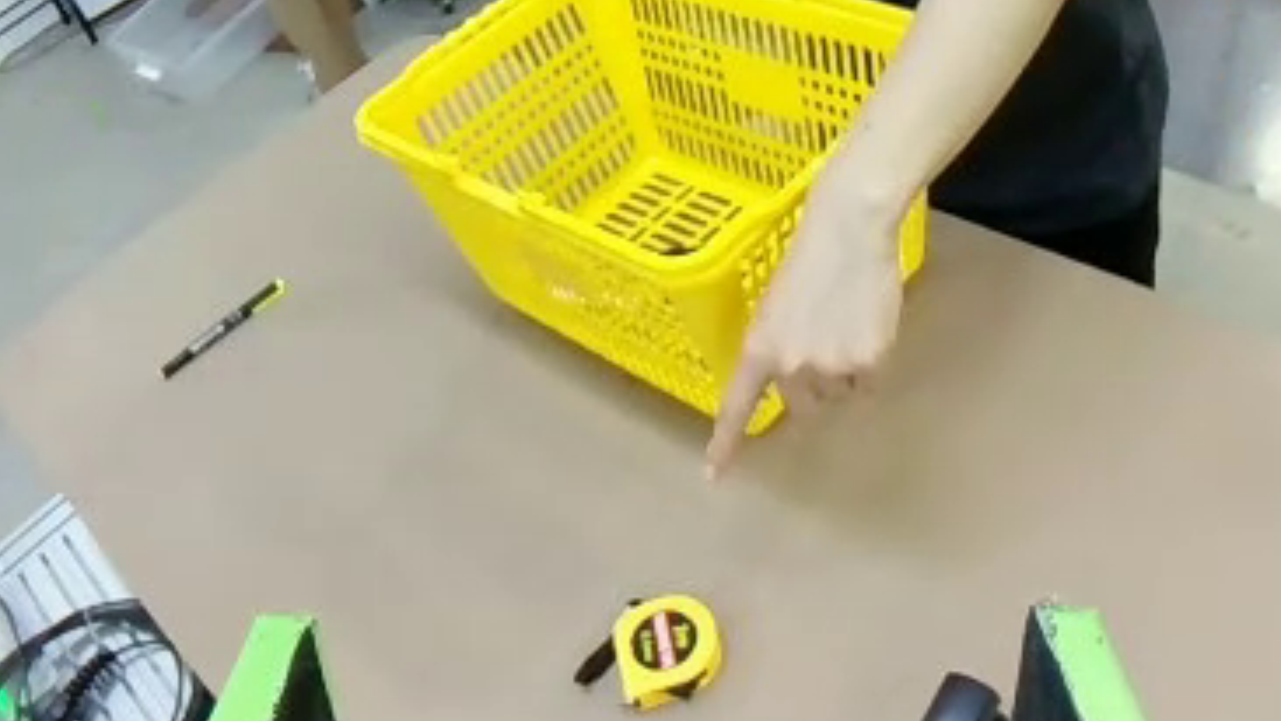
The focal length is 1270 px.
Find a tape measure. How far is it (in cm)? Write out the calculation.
Pixel: (659, 652)
Endpoints: (626, 698), (698, 607)
Span in pixels = √((698 - 626)² + (698 - 607)²) = 116 px
Physical span ≈ 6.6 cm
Depth = focal length × physical span / span in pixels = 1270 × 6.6 / 116 = 72.3 cm
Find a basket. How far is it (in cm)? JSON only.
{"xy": [558, 218], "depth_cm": 72.1}
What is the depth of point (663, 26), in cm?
95.8
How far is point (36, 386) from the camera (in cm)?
106.9
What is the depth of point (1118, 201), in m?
1.001
